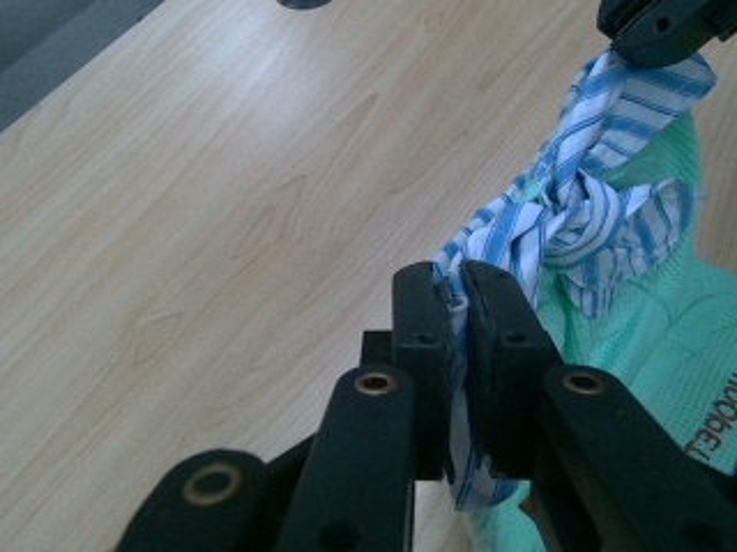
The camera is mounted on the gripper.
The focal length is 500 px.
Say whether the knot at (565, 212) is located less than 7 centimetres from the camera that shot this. no
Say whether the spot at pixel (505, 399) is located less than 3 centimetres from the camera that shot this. no
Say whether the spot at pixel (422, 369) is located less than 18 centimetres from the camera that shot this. yes
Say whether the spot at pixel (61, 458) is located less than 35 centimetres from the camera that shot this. yes
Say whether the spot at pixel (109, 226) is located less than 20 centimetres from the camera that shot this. no
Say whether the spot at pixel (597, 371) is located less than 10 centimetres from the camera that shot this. yes
